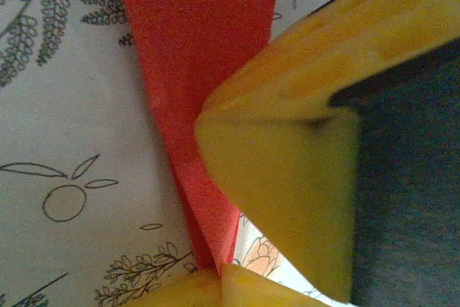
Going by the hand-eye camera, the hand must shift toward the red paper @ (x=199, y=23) up.
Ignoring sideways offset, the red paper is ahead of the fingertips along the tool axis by 10 mm.
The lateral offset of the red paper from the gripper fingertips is 6 mm left.
